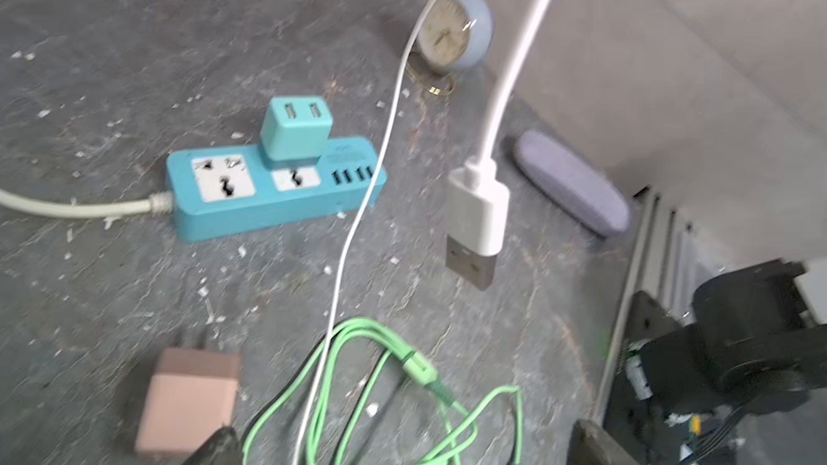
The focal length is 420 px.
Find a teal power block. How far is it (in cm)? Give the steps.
Pixel: (235, 195)
Opposite edges: (173, 198), (373, 169)
Apparent size = sqrt((373 - 173)^2 + (198 - 169)^2) = 202 px
Physical size ≈ 14.7 cm
Distance = focal length * physical size / apparent size = 420 * 14.7 / 202 = 30.6 cm
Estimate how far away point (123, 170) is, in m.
0.285
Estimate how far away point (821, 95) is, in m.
0.484
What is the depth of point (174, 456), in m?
0.208
